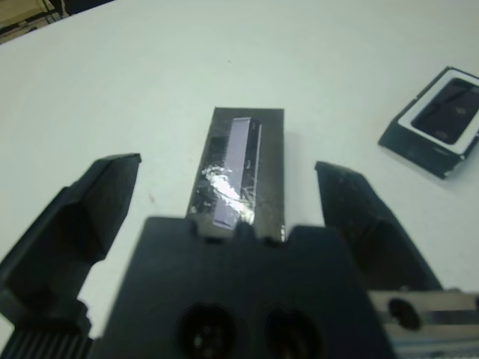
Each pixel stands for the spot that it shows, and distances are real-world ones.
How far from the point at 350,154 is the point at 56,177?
237mm

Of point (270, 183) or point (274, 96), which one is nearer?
point (270, 183)

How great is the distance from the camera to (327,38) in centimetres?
27.2

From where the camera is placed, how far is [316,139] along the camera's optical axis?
0.178 meters

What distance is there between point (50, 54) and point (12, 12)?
2.585 m

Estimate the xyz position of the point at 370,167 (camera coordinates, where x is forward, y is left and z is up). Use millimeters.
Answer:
(158, -102, 9)

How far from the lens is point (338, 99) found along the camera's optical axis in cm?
20.4

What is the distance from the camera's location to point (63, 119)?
229mm

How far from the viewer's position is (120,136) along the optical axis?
20.5cm

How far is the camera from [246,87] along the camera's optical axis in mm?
230

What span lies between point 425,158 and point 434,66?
0.499 feet

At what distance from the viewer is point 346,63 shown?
0.236 m

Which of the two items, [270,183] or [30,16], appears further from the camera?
[30,16]

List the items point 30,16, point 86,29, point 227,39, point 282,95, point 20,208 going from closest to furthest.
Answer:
point 20,208
point 282,95
point 227,39
point 86,29
point 30,16

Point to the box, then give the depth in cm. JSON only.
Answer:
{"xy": [441, 118], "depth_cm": 15.1}

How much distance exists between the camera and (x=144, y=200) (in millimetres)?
161

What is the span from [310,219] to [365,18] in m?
0.319

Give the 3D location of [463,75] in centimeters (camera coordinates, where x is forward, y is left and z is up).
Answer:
(17.6, -19.7, 8.9)
